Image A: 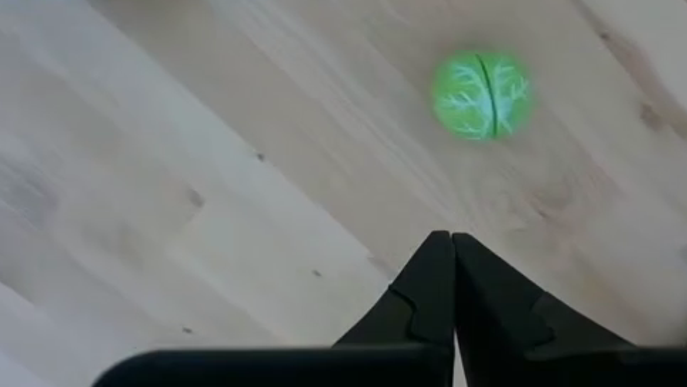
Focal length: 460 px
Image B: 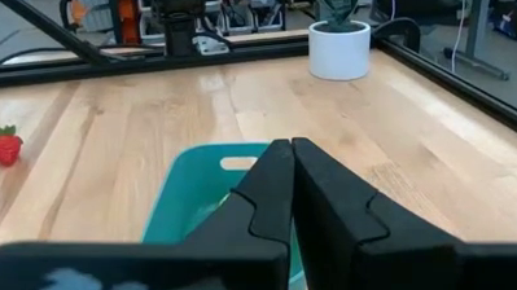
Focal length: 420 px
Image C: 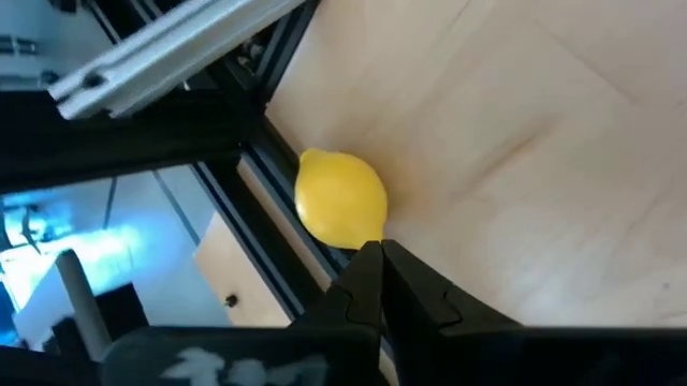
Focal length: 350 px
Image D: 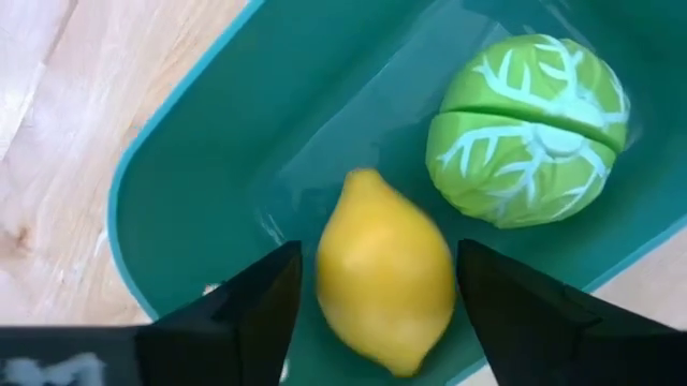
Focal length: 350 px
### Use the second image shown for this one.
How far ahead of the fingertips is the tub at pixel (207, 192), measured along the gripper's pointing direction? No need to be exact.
212 mm

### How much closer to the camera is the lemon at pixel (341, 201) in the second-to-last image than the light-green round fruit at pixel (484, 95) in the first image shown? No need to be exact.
64 mm

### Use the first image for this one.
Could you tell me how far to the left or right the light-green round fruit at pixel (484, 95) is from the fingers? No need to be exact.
25 mm to the right

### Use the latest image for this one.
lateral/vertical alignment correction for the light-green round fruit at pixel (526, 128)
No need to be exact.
31 mm to the right, 42 mm up

